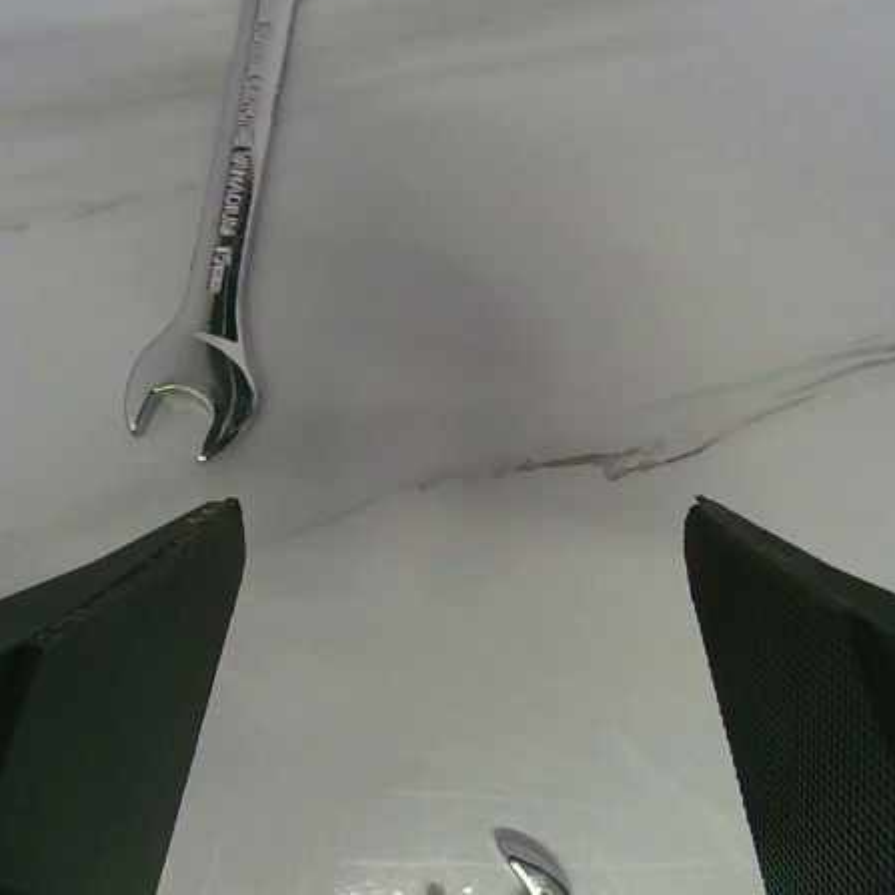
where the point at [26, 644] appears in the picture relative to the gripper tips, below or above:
below
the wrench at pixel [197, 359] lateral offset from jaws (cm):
6.1 to the left
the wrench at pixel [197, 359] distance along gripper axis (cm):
5.5
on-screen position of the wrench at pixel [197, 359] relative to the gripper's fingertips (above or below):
above
